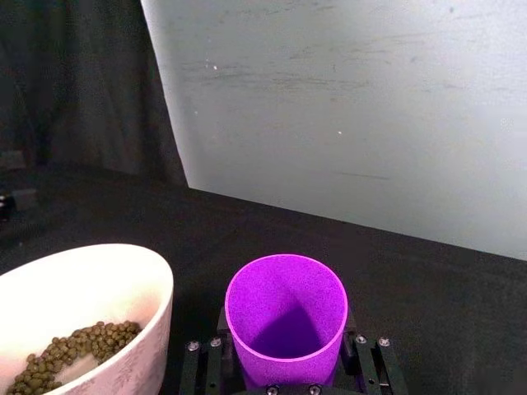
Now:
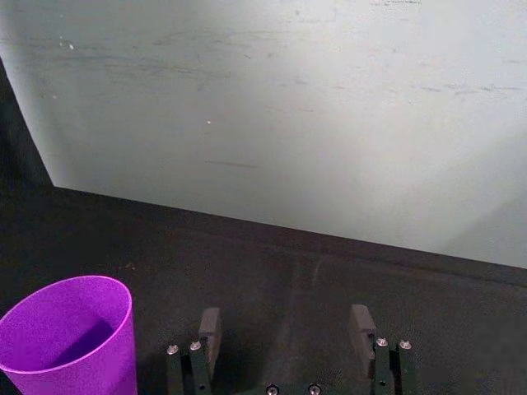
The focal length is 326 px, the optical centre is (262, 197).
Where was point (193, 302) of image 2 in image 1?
[355, 315]
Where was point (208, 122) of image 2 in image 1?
[339, 132]
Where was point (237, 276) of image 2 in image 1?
[400, 293]
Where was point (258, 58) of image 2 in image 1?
[400, 63]
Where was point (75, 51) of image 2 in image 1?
[218, 71]
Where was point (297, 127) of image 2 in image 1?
[441, 136]
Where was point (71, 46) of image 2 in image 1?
[215, 67]
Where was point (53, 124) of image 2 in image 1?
[194, 137]
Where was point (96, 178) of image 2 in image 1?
[225, 187]
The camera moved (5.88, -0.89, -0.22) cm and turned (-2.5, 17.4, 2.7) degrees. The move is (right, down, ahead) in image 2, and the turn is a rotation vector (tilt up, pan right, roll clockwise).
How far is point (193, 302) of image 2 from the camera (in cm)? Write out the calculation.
Match in image 1: (355, 315)
Lens distortion: small
With the camera's turn undone = (355, 315) rotated by (2.5, -17.4, -2.7) degrees = (258, 293)
Shift in x = 258 - 193 = 65 px
Pixels from centre = 258 - 262 = -4 px
Depth = (focal length · move right - pixels from centre · move ahead) / shift = (326 · 5.88 - (-4) · (-0.22)) / 65 = (1916.88 - 0.88) / 65 = 1916 / 65 = 29.5 cm
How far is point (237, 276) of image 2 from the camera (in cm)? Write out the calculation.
Match in image 1: (400, 293)
Lens distortion: small
With the camera's turn undone = (400, 293) rotated by (2.5, -17.4, -2.7) degrees = (296, 267)
Shift in x = 296 - 237 = 59 px
Pixels from centre = 296 - 262 = 34 px
Depth = (focal length · move right - pixels from centre · move ahead) / shift = (326 · 5.88 - 34 · (-0.22)) / 59 = (1916.88 - (-7.48)) / 59 = 1924.36 / 59 = 32.6 cm
